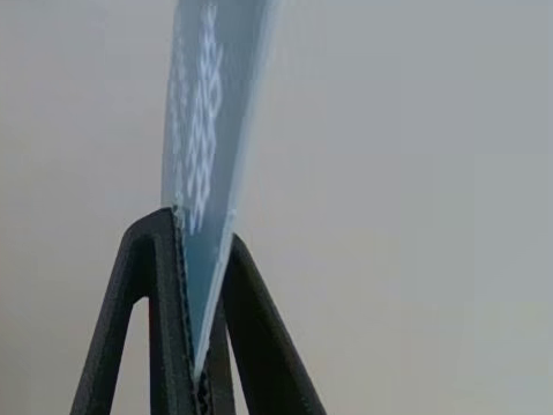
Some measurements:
camera to the point at [416, 31] distance pls
I need it in millimeters. A rough figure will do.

330 mm

From this vantage point, how far off is the point at [421, 147] in millimeters? A rough figure will do.

345 mm

How far does the point at [527, 410] lie from the point of view of this shot in millimeters? A rough figure will do.

359 mm

How far does the camera sit from the point at [472, 221] in millimeters? A rough figure will do.

343 mm

How far would I have to move to get from the point at [416, 31] to the point at [499, 76] in a straight line in millimeters? A rough figure will do.

38 mm

In the actual world, the point at [472, 221] is how far from the point at [439, 320] in millimeters? A rough figure will do.

54 mm

